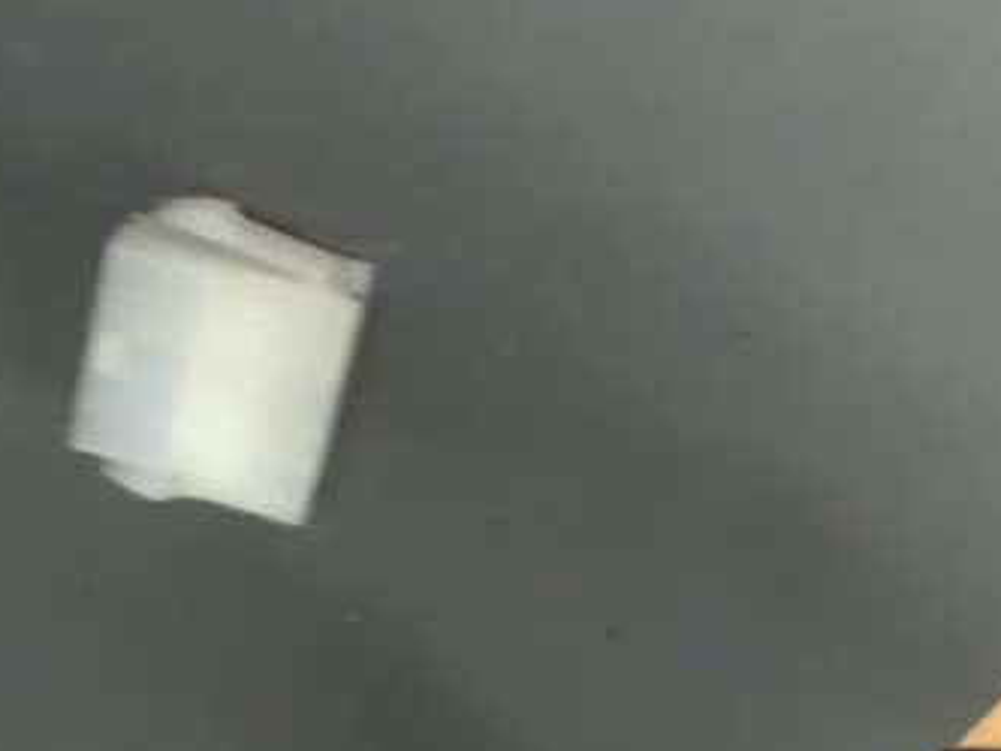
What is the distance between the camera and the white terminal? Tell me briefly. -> Maybe 175 millimeters.
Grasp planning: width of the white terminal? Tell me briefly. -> 25 millimeters
